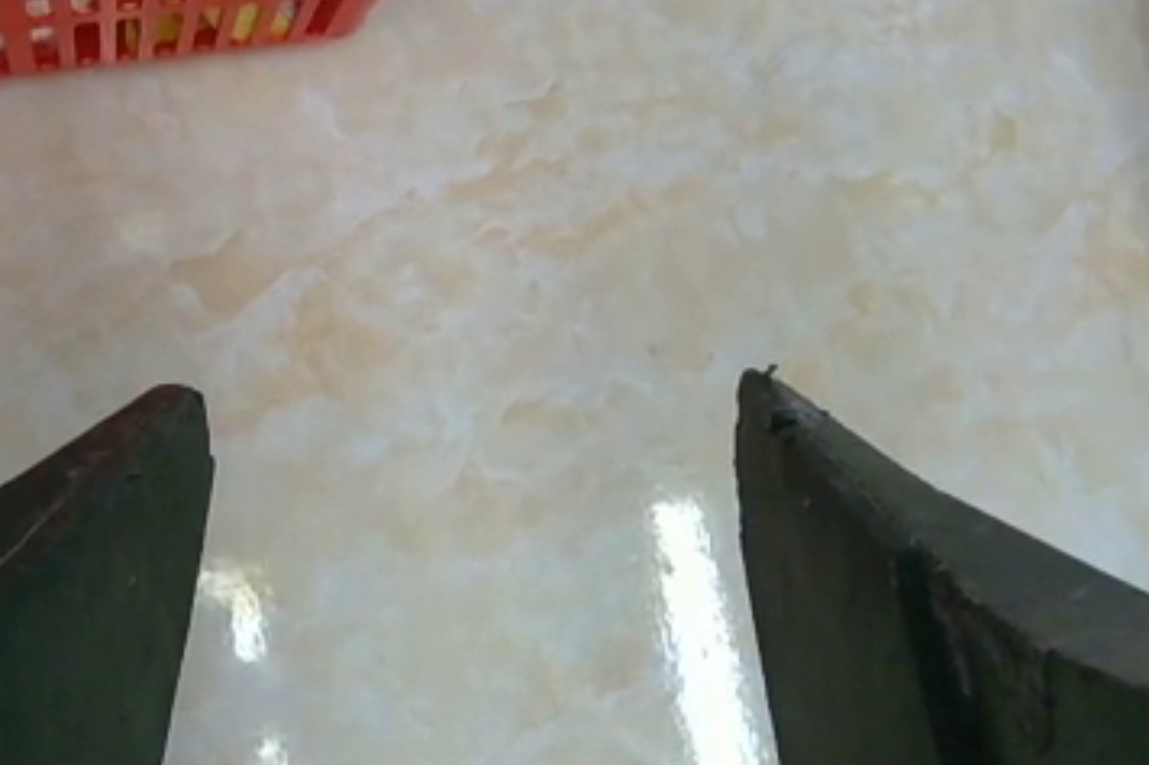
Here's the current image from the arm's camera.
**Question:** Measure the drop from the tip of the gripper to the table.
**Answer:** about 32.3 centimeters

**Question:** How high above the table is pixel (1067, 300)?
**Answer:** about 0.0 centimeters

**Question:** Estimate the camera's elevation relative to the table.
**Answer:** about 46.9 centimeters

